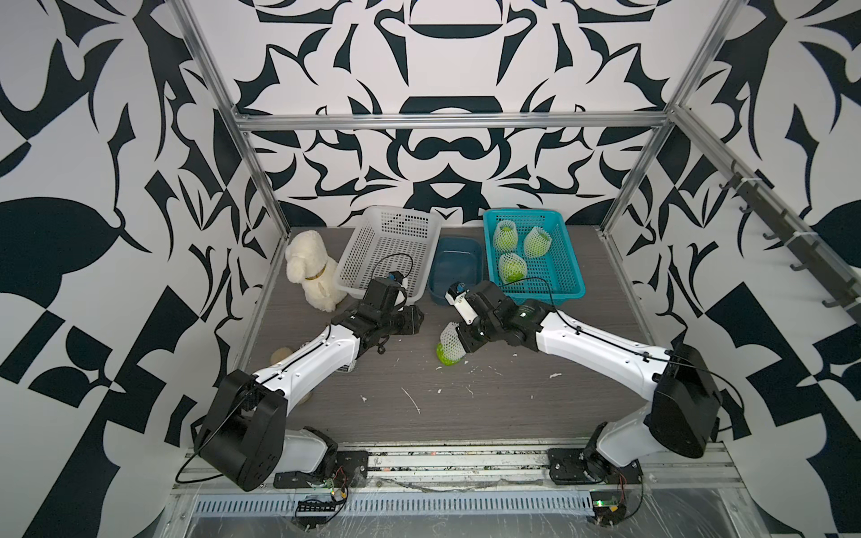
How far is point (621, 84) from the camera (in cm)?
88.5
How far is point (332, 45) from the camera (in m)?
0.809
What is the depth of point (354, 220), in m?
1.248
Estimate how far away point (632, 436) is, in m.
0.554
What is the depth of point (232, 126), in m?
0.942
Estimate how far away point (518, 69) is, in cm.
85.7
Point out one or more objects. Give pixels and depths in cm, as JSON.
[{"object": "white foam net in tub", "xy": [537, 243], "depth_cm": 109.7}, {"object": "white foam net sleeve", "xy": [506, 236], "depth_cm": 110.3}, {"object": "white perforated plastic basket", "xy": [402, 242], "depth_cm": 117.4}, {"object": "white plush dog toy", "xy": [307, 263], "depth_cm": 88.8}, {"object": "right green circuit board", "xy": [607, 508], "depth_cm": 71.5}]
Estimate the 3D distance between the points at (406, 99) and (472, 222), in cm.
49.2
